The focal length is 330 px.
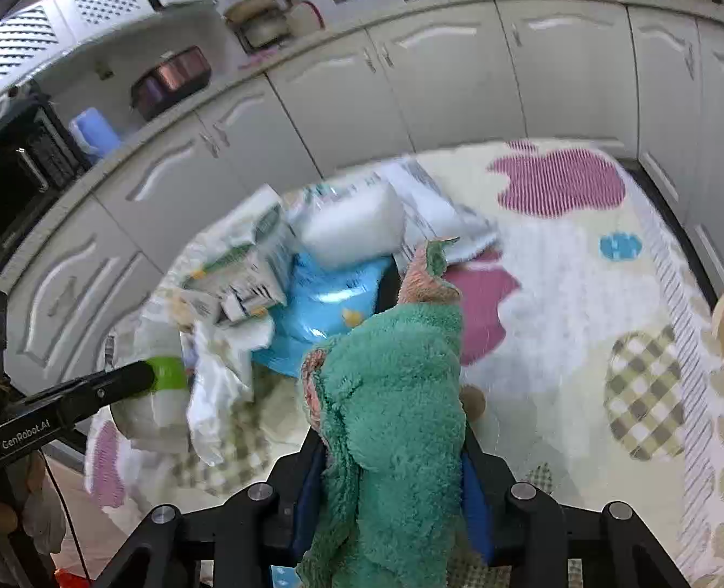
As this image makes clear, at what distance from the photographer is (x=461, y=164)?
31.3cm

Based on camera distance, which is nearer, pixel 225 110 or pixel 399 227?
pixel 399 227

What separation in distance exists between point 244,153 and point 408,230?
1087 millimetres

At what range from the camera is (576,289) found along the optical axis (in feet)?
0.55

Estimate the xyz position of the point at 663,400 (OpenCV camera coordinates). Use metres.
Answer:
(0.141, 0.044, 0.103)

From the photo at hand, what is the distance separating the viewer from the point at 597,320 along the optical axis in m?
0.15

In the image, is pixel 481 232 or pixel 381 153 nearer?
pixel 481 232

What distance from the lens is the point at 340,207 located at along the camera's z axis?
0.682 feet

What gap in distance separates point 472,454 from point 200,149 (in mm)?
1109

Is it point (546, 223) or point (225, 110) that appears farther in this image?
point (225, 110)

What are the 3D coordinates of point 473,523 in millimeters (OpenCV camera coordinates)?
(28, 57, 66)

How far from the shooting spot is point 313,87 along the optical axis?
116.6 cm

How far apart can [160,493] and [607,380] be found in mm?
293

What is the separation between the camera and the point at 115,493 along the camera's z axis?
19.7 centimetres

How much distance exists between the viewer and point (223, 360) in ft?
0.56

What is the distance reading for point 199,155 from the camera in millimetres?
902

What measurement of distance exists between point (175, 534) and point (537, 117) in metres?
1.38

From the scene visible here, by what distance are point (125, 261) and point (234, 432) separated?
73.8 centimetres

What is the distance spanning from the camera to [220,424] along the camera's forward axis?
0.16 meters

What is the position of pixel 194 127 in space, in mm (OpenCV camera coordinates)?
(-529, -542, 870)

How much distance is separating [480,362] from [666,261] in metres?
0.15

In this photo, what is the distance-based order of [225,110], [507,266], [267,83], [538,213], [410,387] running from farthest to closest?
[267,83] > [225,110] > [538,213] > [507,266] > [410,387]

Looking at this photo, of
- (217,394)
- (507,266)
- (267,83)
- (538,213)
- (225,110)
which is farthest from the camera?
(267,83)
